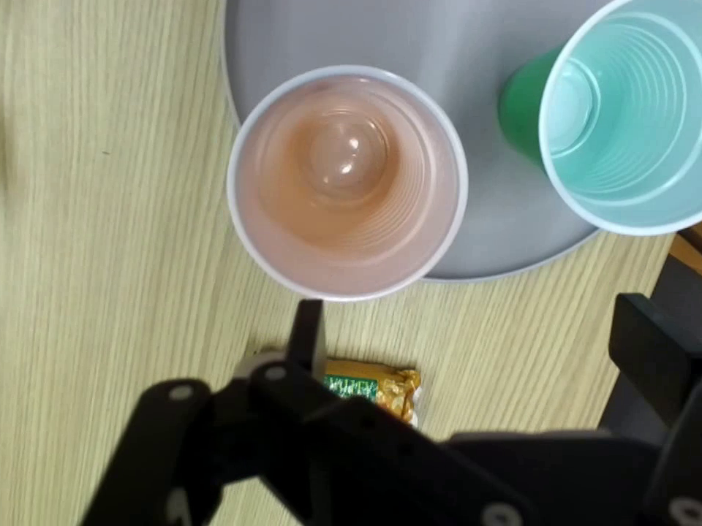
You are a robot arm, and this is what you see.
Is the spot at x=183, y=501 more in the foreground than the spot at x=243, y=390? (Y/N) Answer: Y.
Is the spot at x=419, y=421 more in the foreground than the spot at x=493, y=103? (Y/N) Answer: N.
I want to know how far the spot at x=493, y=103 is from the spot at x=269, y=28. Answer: Roughly 13.5 cm.
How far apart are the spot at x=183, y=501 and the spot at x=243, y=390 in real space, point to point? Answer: Roughly 3.2 cm.
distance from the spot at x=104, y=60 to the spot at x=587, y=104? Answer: Roughly 28.1 cm.
